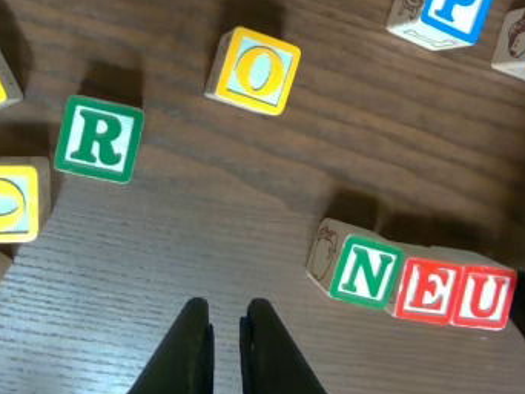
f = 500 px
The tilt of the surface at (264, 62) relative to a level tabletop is 0 degrees.
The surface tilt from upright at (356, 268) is 90 degrees.
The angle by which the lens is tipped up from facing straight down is 19 degrees.
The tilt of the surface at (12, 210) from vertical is 87 degrees.
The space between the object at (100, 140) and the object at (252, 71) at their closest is 0.03 m.
